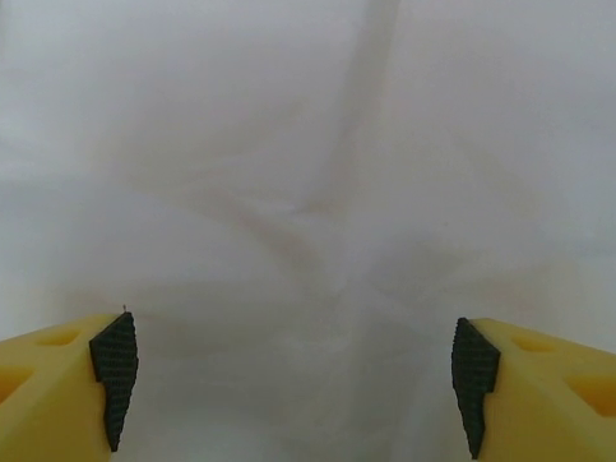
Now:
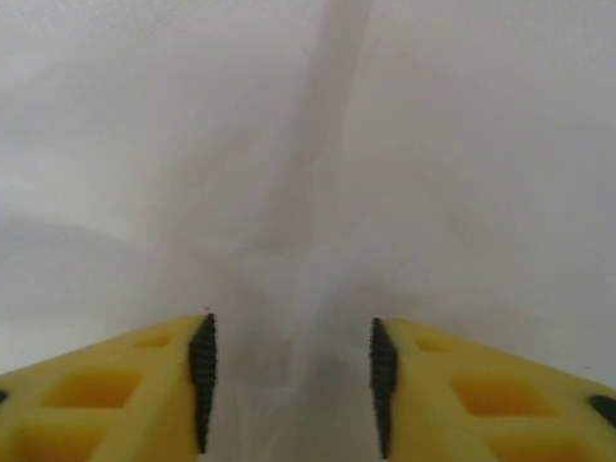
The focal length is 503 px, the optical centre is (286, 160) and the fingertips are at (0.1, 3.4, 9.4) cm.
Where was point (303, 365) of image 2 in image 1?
[353, 320]
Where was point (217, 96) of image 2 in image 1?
[263, 61]
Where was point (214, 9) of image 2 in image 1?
out of view
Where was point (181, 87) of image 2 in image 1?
[225, 50]
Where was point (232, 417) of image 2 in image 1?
[279, 371]
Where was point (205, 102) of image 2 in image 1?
[251, 67]
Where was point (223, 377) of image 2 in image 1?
[264, 333]
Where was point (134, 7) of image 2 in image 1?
out of view
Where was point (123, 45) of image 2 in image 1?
[163, 5]
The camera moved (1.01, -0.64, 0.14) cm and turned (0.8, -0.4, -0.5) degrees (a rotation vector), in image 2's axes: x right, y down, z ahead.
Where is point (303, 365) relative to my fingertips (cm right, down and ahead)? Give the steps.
Match in image 1: (353, 320)
Lens distortion: small
With the camera's turn undone = (353, 320) rotated by (-0.8, 0.4, 0.5) degrees = (355, 329)
Disparity in x = 355 − 303 = 52 px
Pixels from centre = 355 − 286 = 69 px
Depth = (focal length × move right − pixels from centre × move ahead) ÷ disparity = (503 × 1.01 − 69 × 0.14) ÷ 52 = (508.03 − 9.66) ÷ 52 = 498.37 ÷ 52 = 9.6 cm
Right of the camera = (x − centre x) × depth ÷ focal length = (303 − 286) × 9.6 ÷ 503 = 0.3 cm
Down from the camera = (y − centre y) × depth ÷ focal length = (365 − 160) × 9.6 ÷ 503 = 3.9 cm
Offset = (right, down, depth) − fingertips = (0.3, 3.9, 9.6) − (0.1, 3.4, 9.4) = (0.2, 0.5, 0.2) cm
If I closed now, would that point be between the fingertips? yes
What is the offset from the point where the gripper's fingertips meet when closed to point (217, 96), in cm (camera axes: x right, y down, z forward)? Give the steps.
Match in image 1: (263, 61)
Lens distortion: small
With the camera's turn undone = (263, 61) rotated by (-0.8, 0.4, 0.5) degrees = (267, 68)
Disparity in x = 267 − 217 = 50 px
Pixels from centre = 267 − 286 = -19 px
Depth = (focal length × move right − pixels from centre × move ahead) ÷ disparity = (503 × 1.01 − (-19) × 0.14) ÷ 50 = (508.03 − (-2.66)) ÷ 50 = 510.69 ÷ 50 = 10.2 cm
Right of the camera = (x − centre x) × depth ÷ focal length = (217 − 286) × 10.2 ÷ 503 = -1.4 cm
Down from the camera = (y − centre y) × depth ÷ focal length = (96 − 160) × 10.2 ÷ 503 = -1.3 cm
Offset = (right, down, depth) − fingertips = (-1.4, -1.3, 10.2) − (0.1, 3.4, 9.4) = (-1.5, -4.7, 0.8) cm
If I closed now, would that point be between the fingertips? no
